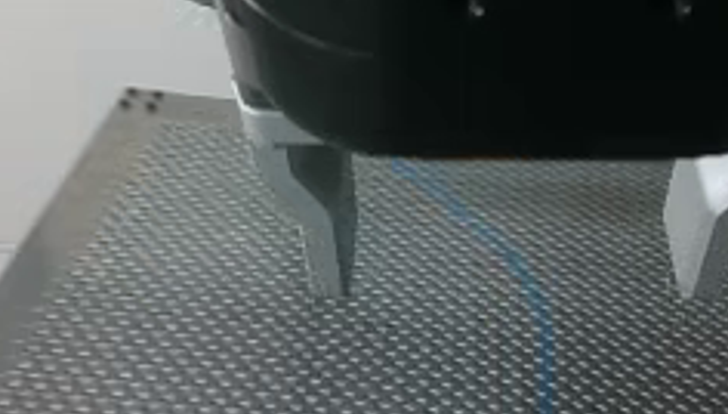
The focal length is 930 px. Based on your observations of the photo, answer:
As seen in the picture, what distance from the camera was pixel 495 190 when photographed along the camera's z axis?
1.019 metres

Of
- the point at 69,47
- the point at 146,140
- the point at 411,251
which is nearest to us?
the point at 411,251

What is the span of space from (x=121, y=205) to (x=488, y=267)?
1.220 ft

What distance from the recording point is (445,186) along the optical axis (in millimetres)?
1018

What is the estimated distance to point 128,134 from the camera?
1.074 meters

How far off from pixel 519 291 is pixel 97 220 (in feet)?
1.368

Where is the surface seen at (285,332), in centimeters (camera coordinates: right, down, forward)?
(-6.8, 10.9, 82.3)

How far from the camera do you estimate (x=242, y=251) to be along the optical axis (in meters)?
0.912

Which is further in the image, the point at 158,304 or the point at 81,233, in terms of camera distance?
the point at 81,233

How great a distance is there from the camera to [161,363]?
78.7 centimetres

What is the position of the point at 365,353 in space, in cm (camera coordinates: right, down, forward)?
(0.1, 12.6, 80.5)

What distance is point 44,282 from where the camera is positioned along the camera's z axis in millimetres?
864

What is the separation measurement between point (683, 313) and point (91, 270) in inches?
21.69

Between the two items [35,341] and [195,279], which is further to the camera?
[195,279]

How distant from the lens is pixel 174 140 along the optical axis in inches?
42.17

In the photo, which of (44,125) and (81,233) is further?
(44,125)

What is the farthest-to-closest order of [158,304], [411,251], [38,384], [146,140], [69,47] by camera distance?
[69,47] > [146,140] > [411,251] > [158,304] > [38,384]

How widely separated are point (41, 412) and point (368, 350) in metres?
0.260

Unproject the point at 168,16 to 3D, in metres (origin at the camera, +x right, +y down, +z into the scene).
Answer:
(-0.321, -0.312, 1.593)

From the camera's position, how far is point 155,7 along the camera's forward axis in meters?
1.586

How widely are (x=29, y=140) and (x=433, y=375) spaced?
47.80 inches

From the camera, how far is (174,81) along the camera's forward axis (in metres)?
1.661

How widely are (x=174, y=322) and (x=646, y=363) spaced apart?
41.4cm
